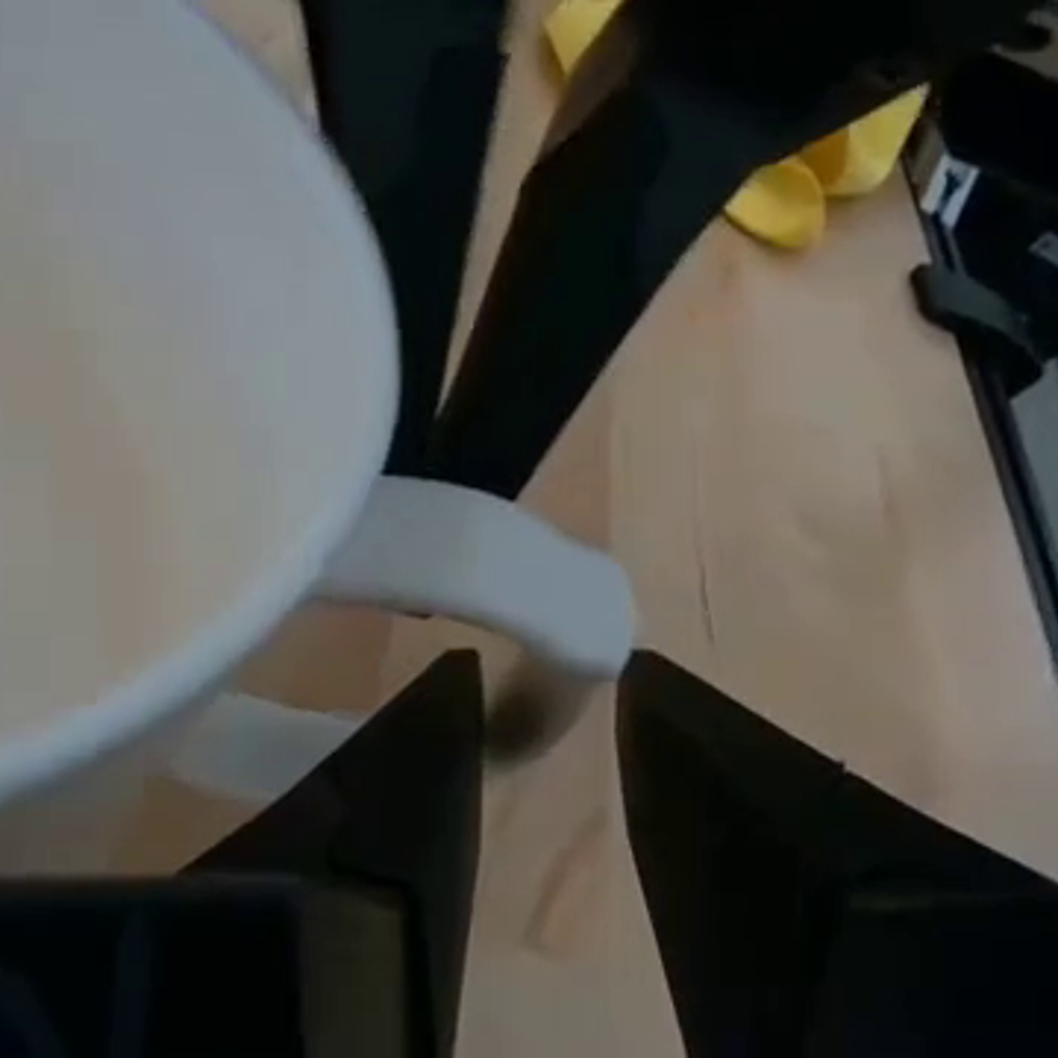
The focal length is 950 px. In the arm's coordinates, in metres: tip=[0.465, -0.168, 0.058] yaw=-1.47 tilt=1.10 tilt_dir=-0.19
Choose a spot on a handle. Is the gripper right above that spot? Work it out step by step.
Handle: at (568, 636)
Going straight down, the gripper lands at: (365, 864)
Gap right in the picture ≈ -0.015 m, ignoring height (the point only appears right of the landing spot because of the viewpoint)
Gap up in the picture ≈ -0.007 m, ignoring height (the point only appears above the landing spot because of the viewpoint)
Picture right, in the arm's axes = (cos(yaw), sin(yaw)) = (cos(-1.47), sin(-1.47)) = (0.101, -0.995)
Picture up, in the arm's axes = (-sin(yaw), cos(yaw)) = (0.995, 0.101)
Move = gap right * picture right + gap up * picture up = -0.015 * (0.101, -0.995) + (-0.007) * (0.995, 0.101) = (-0.008, 0.014) m
Goal = tip + move = (0.465, -0.168) + (-0.008, 0.014) = (0.457, -0.154) m
Length of the move = sqrt((-0.008)^2 + 0.014^2) = 0.016 m
Lined up (within 0.02 m)? 0.016 < 0.02, so yes
